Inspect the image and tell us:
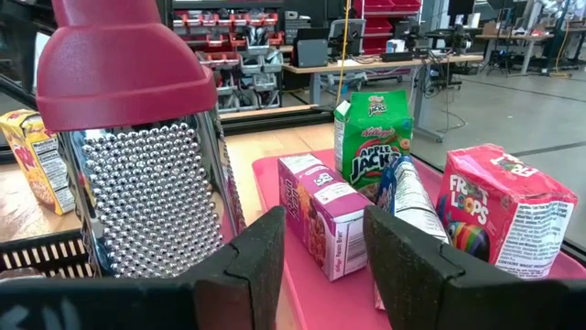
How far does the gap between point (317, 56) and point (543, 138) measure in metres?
2.326

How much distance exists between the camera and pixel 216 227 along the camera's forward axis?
17.0 cm

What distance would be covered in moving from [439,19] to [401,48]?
10.785 ft

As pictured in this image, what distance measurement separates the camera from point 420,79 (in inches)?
106.85

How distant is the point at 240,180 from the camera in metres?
0.464

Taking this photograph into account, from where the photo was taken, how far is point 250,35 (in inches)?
80.29

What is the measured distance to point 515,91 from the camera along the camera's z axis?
4.434 meters

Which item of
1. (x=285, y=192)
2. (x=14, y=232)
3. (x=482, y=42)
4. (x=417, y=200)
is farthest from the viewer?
(x=482, y=42)

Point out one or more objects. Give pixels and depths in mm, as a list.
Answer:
- green box [374,133]: 317 mm
- pink box [322,213]: 246 mm
- red pouch [510,210]: 171 mm

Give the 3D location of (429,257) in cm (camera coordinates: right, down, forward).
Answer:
(3.0, 2.0, 6.5)

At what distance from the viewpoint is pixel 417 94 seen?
283.1 cm

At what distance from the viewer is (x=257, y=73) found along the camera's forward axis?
2.123 m

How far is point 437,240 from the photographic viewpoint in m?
0.074

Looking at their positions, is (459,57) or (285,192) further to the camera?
(459,57)

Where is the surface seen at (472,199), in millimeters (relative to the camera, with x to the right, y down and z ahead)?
(124, 23, 203)

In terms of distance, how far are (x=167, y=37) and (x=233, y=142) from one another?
0.487 m

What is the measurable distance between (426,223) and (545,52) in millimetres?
6752

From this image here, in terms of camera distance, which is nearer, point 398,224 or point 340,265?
point 398,224
